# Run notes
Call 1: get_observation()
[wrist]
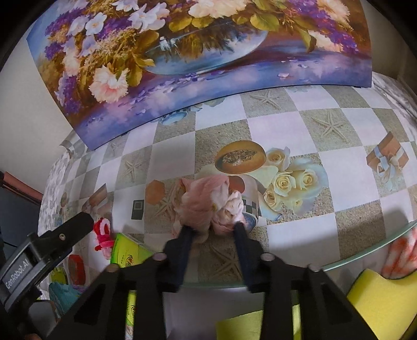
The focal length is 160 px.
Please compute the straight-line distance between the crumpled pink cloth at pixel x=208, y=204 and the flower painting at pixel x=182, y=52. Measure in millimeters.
195 millimetres
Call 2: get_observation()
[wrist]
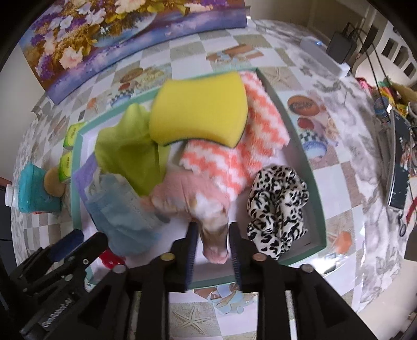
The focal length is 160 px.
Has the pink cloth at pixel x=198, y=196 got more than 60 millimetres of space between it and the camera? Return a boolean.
True
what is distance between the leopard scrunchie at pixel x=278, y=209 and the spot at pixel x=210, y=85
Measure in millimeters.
129 millimetres
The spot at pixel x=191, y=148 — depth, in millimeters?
159 millimetres
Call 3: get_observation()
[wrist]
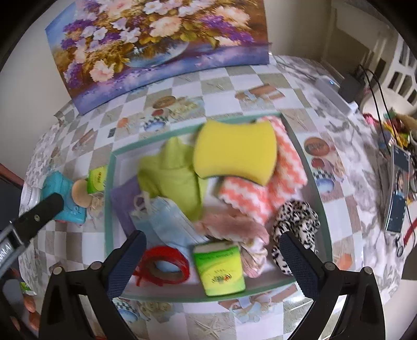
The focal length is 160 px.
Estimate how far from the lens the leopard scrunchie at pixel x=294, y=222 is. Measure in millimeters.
163 millimetres
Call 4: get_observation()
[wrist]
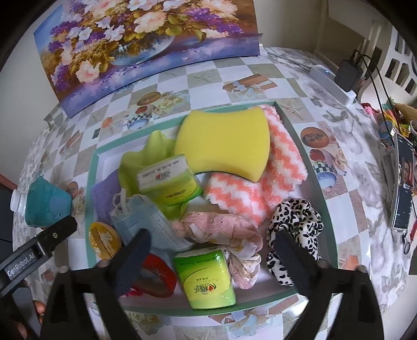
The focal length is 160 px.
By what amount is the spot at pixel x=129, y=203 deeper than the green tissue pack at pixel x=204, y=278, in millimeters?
23 millimetres
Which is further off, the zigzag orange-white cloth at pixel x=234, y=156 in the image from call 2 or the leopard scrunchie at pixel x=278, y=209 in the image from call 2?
The zigzag orange-white cloth
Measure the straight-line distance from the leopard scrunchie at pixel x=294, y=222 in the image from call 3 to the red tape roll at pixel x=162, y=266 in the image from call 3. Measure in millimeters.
167 millimetres
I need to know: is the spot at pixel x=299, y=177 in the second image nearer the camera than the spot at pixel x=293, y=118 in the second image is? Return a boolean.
True
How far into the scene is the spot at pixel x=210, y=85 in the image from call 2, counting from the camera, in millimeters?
131 millimetres
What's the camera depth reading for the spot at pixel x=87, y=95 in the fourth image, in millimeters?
300 millimetres
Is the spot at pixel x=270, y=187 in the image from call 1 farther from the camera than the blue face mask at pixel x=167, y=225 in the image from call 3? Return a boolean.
False
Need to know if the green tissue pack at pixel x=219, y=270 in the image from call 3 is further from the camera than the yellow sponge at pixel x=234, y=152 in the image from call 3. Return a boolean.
False
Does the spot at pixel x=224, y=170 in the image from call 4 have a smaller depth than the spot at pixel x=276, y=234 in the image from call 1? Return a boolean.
False
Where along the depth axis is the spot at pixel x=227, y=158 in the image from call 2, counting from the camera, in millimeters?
147 millimetres
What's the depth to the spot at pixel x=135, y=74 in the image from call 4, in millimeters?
299 millimetres
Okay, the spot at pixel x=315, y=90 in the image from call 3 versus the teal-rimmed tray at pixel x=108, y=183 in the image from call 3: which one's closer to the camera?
The teal-rimmed tray at pixel x=108, y=183 in the image from call 3
